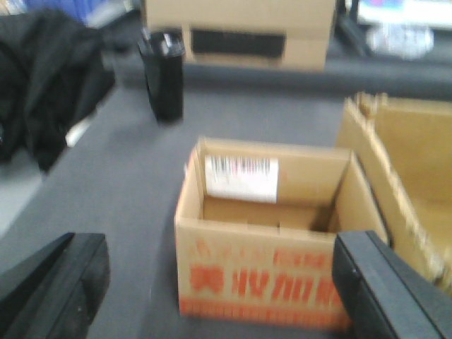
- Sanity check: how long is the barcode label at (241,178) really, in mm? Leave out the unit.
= 98
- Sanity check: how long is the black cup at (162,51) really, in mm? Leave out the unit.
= 198
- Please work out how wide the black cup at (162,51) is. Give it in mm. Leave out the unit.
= 78
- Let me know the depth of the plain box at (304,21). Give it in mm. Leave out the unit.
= 885
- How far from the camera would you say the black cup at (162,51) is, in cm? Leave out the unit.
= 67.6
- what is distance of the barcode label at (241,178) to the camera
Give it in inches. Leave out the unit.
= 18.6
